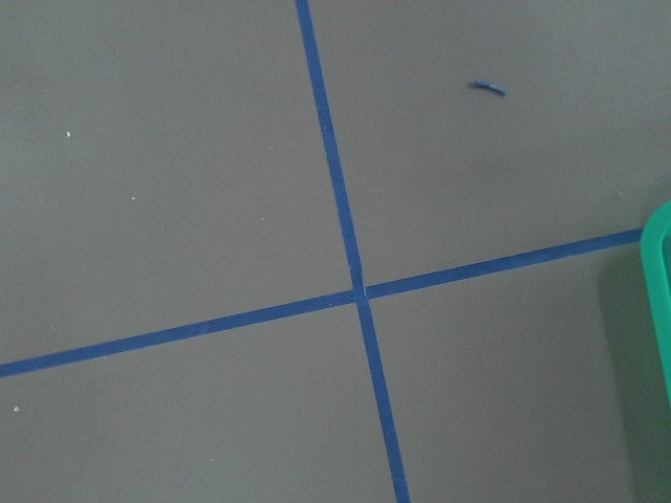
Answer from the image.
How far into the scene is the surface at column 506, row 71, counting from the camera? 37.6 cm
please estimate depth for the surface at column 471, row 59 37.8 cm
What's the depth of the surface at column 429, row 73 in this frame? 37.9 cm
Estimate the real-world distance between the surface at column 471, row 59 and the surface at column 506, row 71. 2.9 cm
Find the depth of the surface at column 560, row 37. 37.6 cm
